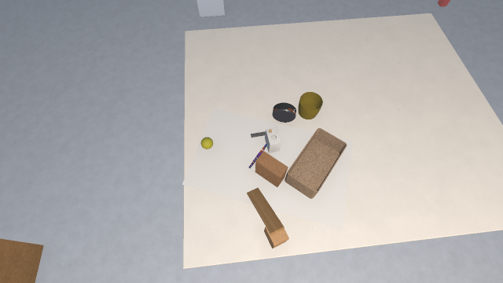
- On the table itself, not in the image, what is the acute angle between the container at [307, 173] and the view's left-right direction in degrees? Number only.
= 54
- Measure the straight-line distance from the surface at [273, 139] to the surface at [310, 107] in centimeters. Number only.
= 23.4
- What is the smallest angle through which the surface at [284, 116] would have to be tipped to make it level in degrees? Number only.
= 90
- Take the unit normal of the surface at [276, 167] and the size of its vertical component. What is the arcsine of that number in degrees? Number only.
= 89
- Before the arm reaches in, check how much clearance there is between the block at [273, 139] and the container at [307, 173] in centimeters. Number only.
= 7.2
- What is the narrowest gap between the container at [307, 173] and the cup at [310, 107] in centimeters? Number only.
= 7.6
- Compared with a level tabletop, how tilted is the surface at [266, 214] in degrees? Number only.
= 31
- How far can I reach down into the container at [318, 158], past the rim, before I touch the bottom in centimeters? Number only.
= 7.2
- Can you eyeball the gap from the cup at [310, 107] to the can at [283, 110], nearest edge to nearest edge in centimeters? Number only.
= 1.8
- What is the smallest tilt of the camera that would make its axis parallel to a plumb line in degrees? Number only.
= 27
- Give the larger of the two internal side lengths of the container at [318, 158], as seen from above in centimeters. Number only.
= 20.1
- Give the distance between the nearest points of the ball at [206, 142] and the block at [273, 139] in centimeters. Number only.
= 18.7
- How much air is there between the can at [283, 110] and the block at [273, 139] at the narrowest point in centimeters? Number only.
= 6.4
